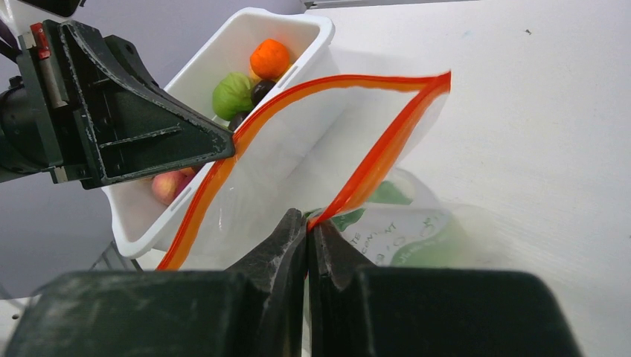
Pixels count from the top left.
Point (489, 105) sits 418 mm from the camera.
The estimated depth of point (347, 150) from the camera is 502 mm.
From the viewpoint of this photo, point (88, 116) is 193 mm away.
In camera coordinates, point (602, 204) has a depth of 307 mm.
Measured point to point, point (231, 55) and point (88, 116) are 476 mm apart.
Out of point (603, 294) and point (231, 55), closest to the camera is point (603, 294).
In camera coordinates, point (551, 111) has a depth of 374 mm.
